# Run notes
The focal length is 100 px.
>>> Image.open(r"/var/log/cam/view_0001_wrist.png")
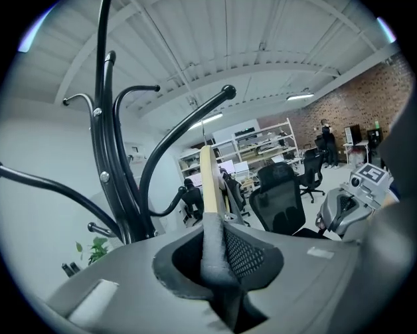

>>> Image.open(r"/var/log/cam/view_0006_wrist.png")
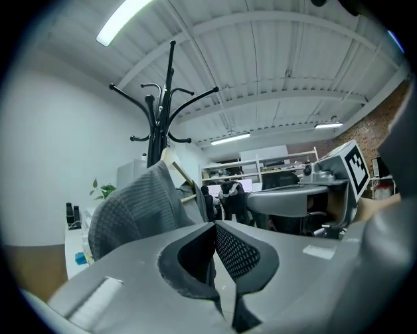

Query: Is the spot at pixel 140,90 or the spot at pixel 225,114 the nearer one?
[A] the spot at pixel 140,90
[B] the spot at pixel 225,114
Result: [A] the spot at pixel 140,90
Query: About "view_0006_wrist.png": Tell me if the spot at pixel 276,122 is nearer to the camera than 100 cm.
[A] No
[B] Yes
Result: [A] No
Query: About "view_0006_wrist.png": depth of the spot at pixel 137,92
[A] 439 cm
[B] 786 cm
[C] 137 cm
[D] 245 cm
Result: [C] 137 cm
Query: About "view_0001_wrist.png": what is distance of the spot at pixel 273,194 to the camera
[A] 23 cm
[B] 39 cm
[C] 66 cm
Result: [C] 66 cm
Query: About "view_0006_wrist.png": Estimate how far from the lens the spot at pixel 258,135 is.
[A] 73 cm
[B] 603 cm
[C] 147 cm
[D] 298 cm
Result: [D] 298 cm
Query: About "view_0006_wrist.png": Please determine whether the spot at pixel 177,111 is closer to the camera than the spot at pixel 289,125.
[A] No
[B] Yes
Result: [B] Yes
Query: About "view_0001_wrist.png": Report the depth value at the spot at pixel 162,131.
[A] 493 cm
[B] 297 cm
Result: [B] 297 cm
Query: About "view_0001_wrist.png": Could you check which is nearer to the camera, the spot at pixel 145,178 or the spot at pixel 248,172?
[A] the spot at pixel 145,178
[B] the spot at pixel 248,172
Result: [A] the spot at pixel 145,178
